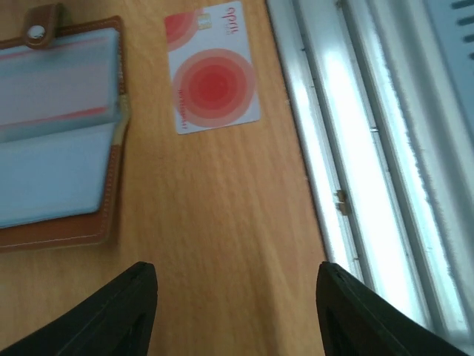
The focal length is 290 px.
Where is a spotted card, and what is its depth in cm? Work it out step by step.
Position in the image: (211, 68)
Opposite edges: (170, 74), (251, 60)
Span in pixels = √((251 − 170)² + (74 − 60)²) = 82 px
Physical span ≈ 5.3 cm
Distance from the camera = focal length × physical span ÷ span in pixels = 290 × 5.3 ÷ 82 = 18.7 cm
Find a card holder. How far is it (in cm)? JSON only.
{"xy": [64, 103], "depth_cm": 18.1}
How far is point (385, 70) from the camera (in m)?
0.17
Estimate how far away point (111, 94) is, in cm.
17.8
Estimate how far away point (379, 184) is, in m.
0.16
